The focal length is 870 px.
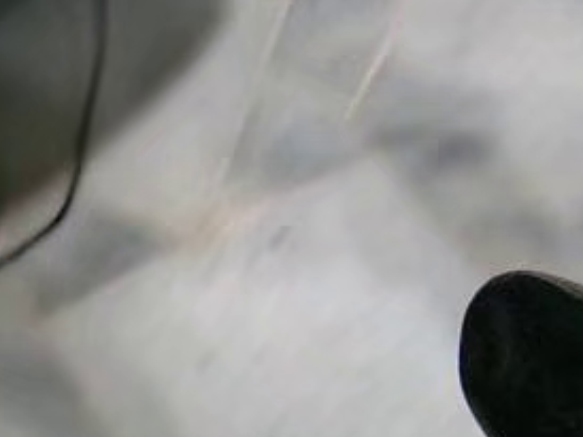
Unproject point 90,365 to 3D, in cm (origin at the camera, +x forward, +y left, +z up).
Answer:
(62.5, 14.9, -10.9)

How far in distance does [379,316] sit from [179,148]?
0.195 metres

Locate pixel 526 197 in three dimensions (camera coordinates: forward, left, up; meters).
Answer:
(0.674, -0.172, 0.015)

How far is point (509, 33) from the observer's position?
69.2 centimetres

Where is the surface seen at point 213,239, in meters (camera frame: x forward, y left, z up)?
(0.647, 0.059, -0.016)

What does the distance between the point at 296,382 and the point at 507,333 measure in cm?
54.7

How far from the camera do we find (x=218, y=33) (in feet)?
2.206

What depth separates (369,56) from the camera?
0.679 m

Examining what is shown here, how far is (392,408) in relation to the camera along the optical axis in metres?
0.637

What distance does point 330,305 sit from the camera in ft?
2.121

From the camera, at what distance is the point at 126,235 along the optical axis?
64.3 centimetres

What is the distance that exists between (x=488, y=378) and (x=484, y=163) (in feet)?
1.923

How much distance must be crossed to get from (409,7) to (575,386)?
2.066ft

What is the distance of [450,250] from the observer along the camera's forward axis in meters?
0.662

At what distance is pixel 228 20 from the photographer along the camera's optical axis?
67.4 centimetres

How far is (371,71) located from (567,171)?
0.536 ft

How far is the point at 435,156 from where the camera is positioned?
0.673 metres
